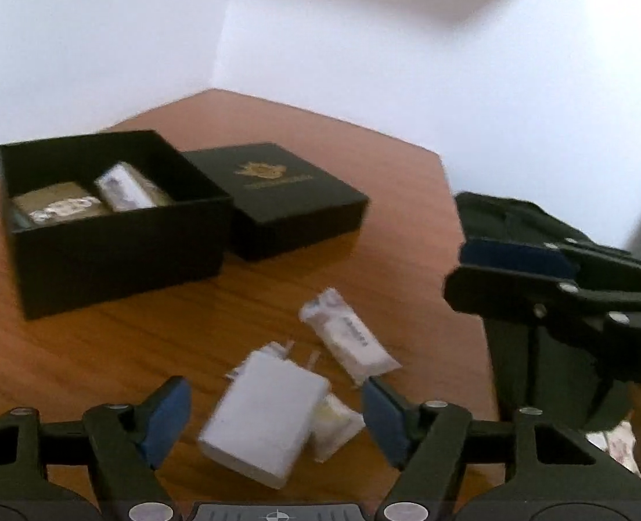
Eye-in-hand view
point (214, 313) observed depth = 24.3 cm
point (630, 303) observed depth = 12.1 cm
point (172, 281) observed depth = 25.0 cm
point (258, 193) observed depth = 31.4 cm
point (134, 356) observed depth = 19.9 cm
point (367, 219) observed depth = 40.4 cm
point (367, 219)–point (258, 193) distance = 12.7 cm
